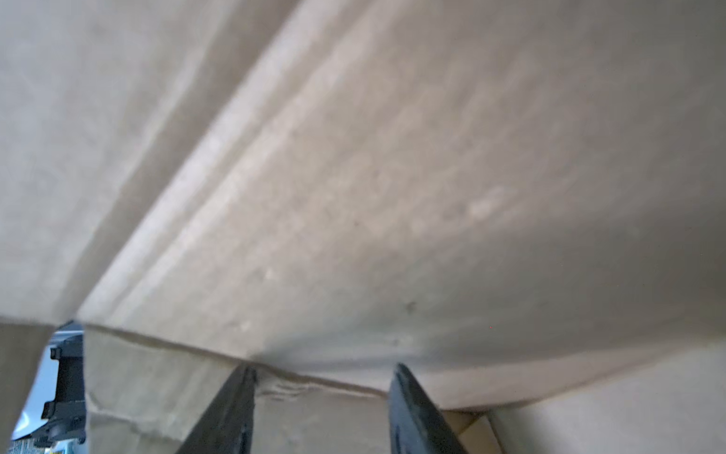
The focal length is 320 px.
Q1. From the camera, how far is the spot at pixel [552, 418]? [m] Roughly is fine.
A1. About 0.18 metres.

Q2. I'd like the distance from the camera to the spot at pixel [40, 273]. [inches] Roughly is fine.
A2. 2 inches from the camera.

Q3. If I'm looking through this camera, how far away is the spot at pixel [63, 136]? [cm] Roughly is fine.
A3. The spot at pixel [63, 136] sits about 4 centimetres away.

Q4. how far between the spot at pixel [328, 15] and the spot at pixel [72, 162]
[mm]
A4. My estimate is 40 millimetres.

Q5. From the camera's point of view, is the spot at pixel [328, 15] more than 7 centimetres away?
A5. nope

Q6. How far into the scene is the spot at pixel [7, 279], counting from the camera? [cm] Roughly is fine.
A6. Estimated at 5 centimetres.

